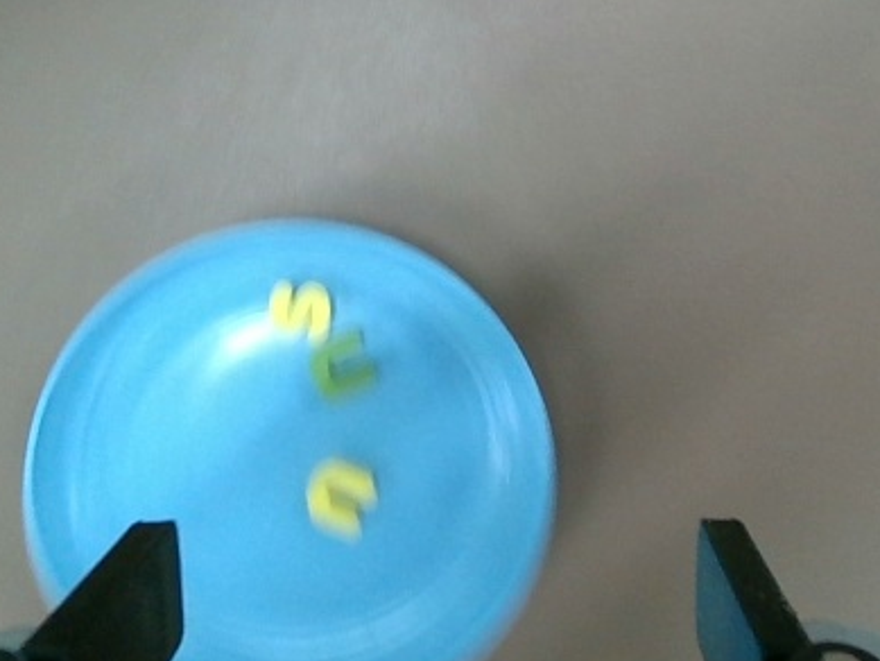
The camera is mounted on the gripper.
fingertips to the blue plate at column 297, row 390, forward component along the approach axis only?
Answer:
Around 18.5cm forward.
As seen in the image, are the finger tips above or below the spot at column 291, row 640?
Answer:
In the image, the finger tips are above the spot at column 291, row 640.
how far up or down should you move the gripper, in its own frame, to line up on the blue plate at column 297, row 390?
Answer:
It's 2.8cm down in the gripper's frame.
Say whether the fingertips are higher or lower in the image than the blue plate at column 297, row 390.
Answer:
The fingertips are lower in the image.
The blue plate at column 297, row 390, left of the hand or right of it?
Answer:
Confirmed: left.
